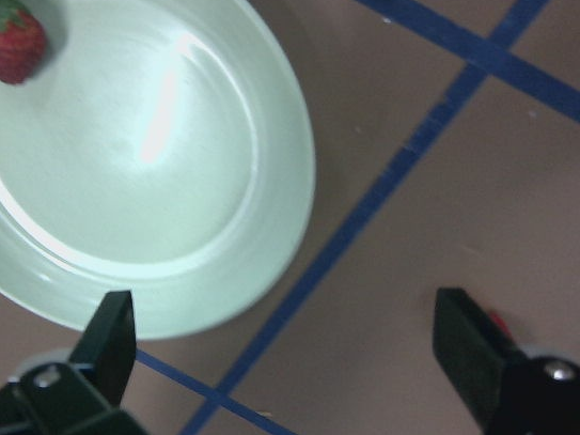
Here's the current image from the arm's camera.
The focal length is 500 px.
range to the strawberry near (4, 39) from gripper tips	146 mm
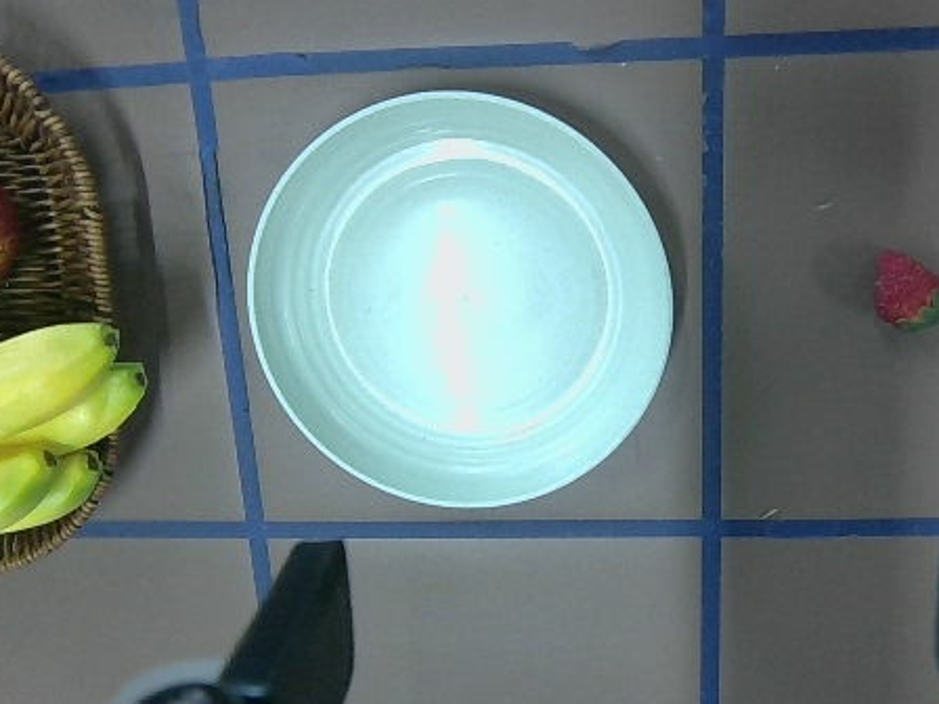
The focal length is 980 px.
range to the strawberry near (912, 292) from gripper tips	312 mm
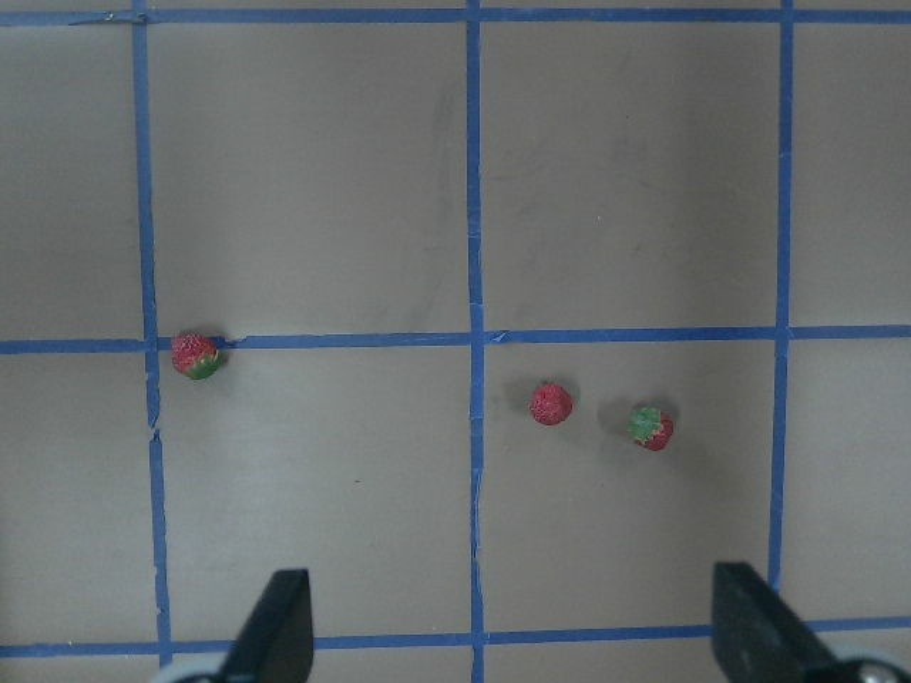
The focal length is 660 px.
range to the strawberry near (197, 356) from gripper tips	367 mm
